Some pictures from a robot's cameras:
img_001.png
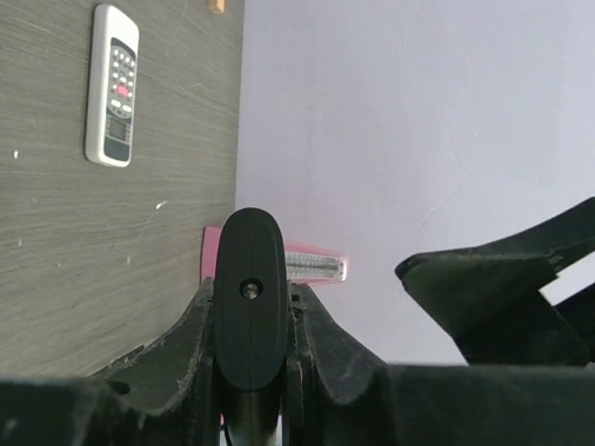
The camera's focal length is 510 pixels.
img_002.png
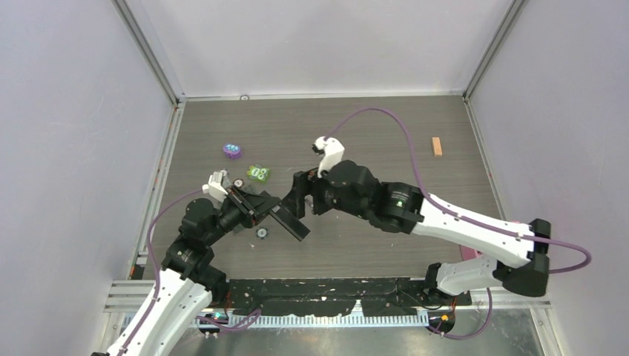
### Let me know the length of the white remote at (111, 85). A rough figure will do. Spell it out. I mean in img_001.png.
fourteen centimetres

